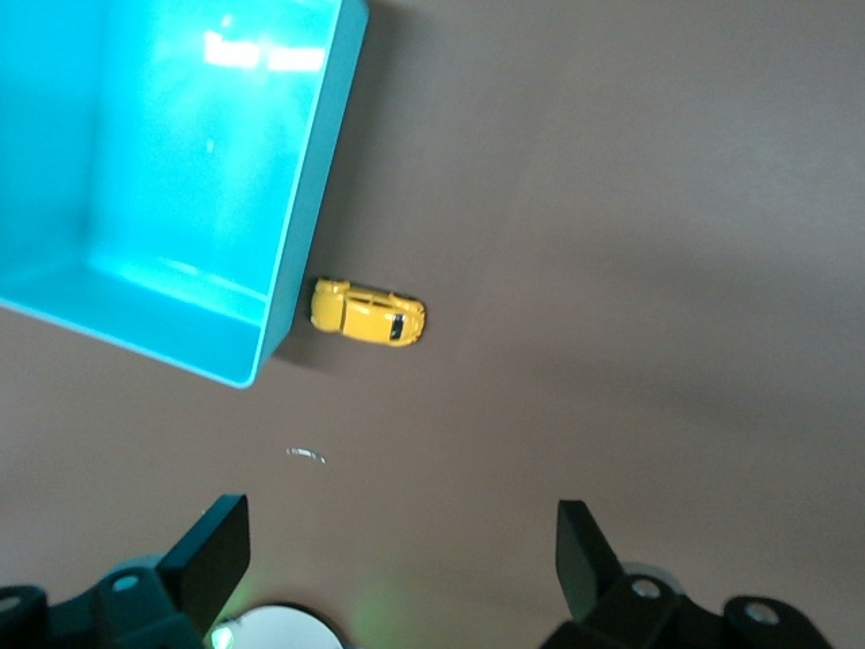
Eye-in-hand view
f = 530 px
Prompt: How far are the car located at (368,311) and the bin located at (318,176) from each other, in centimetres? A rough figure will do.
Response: roughly 12 centimetres

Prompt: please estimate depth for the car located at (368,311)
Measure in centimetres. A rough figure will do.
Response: roughly 47 centimetres

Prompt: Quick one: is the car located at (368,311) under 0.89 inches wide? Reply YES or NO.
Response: NO

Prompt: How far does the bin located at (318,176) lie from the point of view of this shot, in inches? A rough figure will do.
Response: roughly 17 inches

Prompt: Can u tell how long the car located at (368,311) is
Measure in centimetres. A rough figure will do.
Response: roughly 11 centimetres

